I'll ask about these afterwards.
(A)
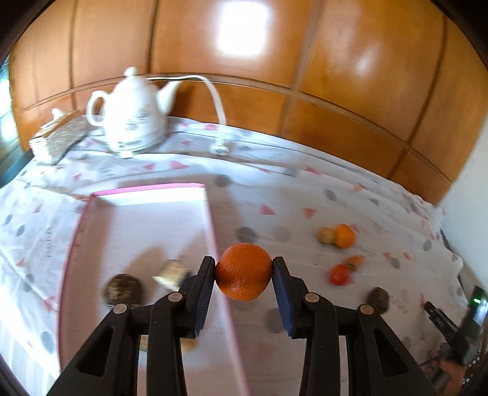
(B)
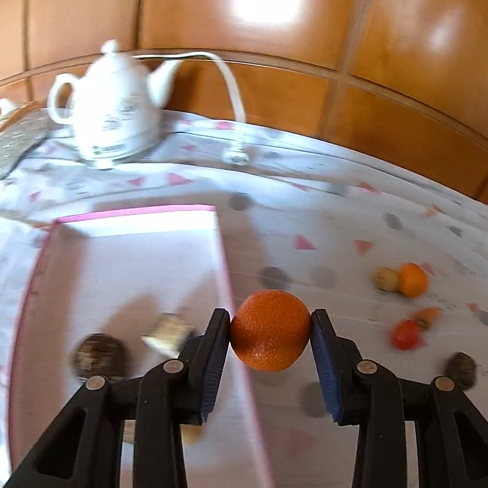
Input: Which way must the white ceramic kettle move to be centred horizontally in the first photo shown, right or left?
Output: right
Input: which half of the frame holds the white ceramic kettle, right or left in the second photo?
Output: left
